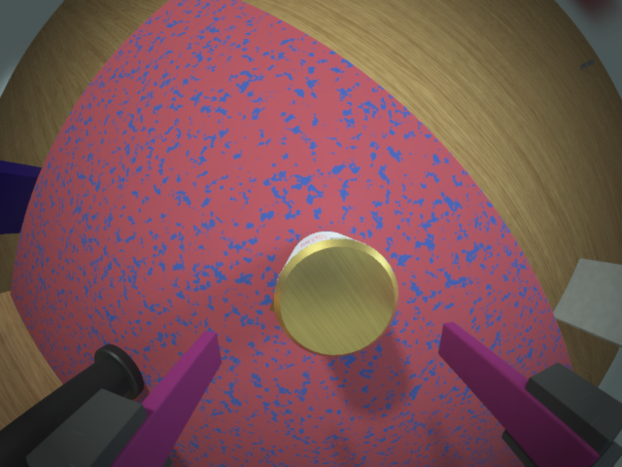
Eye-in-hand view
Give me the in-plane correction for aiming the gripper at the can. Measure in inches. Reply in plain English. -> To center the can on the tool axis, the gripper moves 0.1 inches right and 0.7 inches up.
Compute the left/right, up/down and forward/back components of the move to pixel (316,260), in the hand frame. Measure in inches. Reply in plain English. -> Relative to the jaws and in their own frame, pixel (316,260) is 0.3 inches left, 1.5 inches up and 1.2 inches forward.
my fingertips and pixel (290,97): how far apart? Measure in inches. Reply in plain English. -> The straight-line distance between the gripper tips and pixel (290,97) is 9.4 inches.
